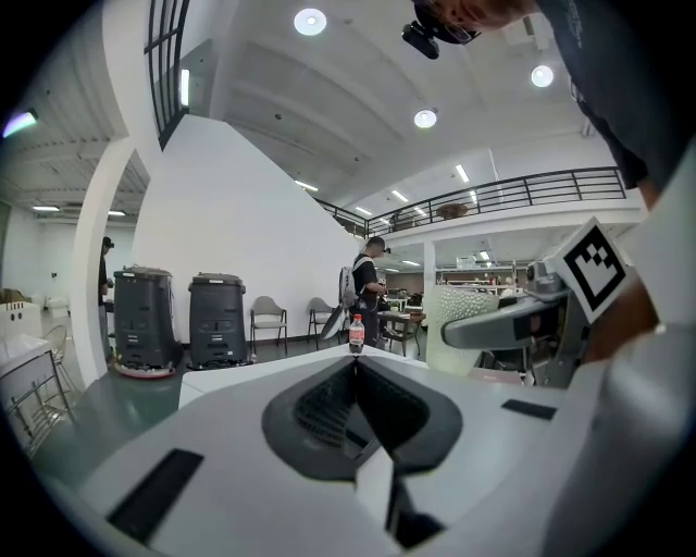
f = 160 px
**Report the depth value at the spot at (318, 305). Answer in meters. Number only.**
2.88

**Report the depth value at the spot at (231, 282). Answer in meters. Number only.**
1.45

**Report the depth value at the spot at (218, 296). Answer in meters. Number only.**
1.37

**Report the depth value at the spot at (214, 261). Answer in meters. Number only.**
1.83

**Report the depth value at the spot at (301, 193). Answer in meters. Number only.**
2.78

